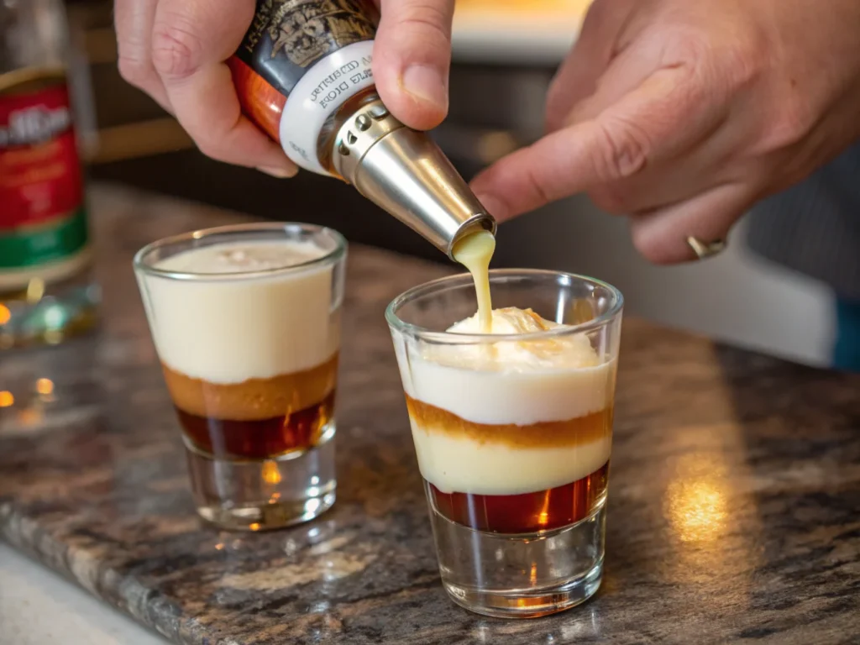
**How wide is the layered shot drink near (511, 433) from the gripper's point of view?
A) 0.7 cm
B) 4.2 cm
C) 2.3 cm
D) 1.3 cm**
B

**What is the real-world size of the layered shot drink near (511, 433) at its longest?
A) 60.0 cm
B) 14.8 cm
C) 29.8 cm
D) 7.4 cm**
D

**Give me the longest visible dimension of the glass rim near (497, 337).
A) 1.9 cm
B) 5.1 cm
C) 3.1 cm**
B

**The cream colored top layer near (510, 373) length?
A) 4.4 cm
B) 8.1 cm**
A

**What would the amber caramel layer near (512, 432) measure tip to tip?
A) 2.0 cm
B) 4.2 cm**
B

